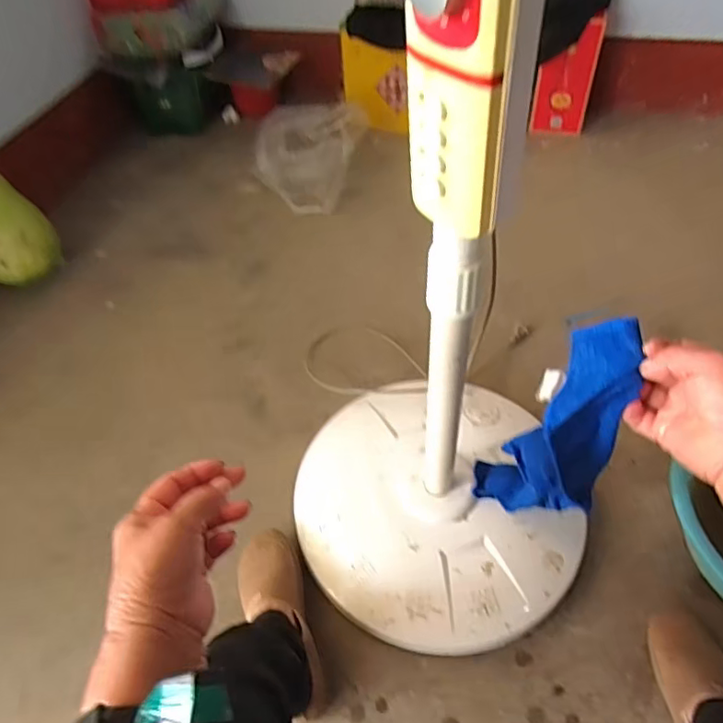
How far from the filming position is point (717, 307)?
3.761 feet

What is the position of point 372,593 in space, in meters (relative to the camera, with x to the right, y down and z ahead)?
(0.016, 0.316, 0.778)

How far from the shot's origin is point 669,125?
63.32 inches

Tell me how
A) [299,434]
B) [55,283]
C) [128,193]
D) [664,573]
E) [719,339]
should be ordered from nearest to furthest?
[664,573]
[299,434]
[719,339]
[55,283]
[128,193]

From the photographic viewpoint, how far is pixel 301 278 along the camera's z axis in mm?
1164

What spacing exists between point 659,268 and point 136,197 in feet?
4.22

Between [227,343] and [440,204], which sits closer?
[440,204]

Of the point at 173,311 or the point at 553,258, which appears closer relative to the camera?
the point at 173,311

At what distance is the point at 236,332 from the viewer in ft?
3.60

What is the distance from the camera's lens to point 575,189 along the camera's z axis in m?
1.42

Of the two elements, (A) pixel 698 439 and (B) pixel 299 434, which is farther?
(B) pixel 299 434

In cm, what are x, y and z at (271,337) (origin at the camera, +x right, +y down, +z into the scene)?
(-16.9, -4.6, 107.6)

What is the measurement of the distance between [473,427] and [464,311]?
424 millimetres

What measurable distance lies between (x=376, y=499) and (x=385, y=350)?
387mm

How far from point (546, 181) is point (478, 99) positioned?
118.0cm

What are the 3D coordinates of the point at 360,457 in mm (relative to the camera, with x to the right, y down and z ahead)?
(-2, 150, 892)

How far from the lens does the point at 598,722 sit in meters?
0.71

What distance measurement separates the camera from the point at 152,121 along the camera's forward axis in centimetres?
164.9

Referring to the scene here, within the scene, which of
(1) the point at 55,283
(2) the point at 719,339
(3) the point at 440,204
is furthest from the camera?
(1) the point at 55,283

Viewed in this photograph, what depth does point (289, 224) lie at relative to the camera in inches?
53.39

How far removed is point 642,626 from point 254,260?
988 millimetres

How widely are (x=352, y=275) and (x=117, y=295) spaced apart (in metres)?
0.53

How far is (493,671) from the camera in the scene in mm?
754
